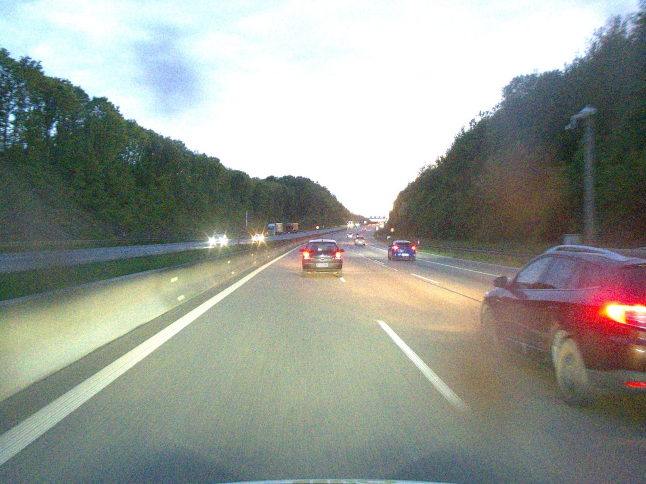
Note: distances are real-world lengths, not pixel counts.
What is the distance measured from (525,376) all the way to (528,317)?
65 cm

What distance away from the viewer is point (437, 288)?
20.6 metres

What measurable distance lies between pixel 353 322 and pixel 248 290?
715 centimetres

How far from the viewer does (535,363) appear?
24.3 ft

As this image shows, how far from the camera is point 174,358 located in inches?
320

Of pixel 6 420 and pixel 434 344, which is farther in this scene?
pixel 434 344

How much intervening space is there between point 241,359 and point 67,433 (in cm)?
333

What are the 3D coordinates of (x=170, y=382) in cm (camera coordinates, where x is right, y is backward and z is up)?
(-160, -680, -141)

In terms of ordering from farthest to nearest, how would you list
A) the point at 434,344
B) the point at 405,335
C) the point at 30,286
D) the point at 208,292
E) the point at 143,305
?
the point at 208,292 > the point at 143,305 > the point at 405,335 > the point at 434,344 > the point at 30,286

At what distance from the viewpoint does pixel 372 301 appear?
15.9 meters

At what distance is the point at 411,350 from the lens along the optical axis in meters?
9.03

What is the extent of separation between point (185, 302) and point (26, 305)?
26.0 ft

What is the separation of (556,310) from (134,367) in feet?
15.2

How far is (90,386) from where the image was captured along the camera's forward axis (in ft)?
21.4

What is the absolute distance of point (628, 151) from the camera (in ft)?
137

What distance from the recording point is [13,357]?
637 centimetres

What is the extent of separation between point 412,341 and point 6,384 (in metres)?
5.74

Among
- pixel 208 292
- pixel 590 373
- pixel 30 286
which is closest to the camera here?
pixel 590 373

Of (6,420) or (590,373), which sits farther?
(590,373)

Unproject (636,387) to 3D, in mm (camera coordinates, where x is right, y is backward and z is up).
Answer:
(2461, -5174, -1091)

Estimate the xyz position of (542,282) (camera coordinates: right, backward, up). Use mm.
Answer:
(2331, -6998, -415)

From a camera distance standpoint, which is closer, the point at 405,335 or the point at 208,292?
the point at 405,335

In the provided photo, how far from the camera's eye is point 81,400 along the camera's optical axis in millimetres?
5975
